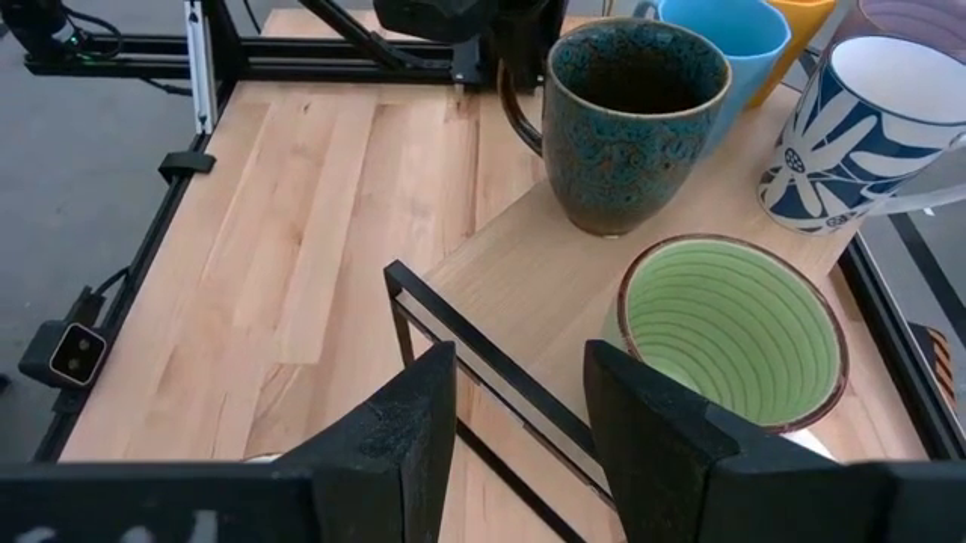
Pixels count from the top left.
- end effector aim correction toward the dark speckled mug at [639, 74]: right: 91 millimetres; up: 66 millimetres
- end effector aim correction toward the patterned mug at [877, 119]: right: 208 millimetres; up: 42 millimetres
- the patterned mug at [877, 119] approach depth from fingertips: 183 millimetres
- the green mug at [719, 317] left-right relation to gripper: right
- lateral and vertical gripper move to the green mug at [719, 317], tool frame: right: 103 millimetres; down: 44 millimetres
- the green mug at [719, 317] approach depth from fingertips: 113 millimetres
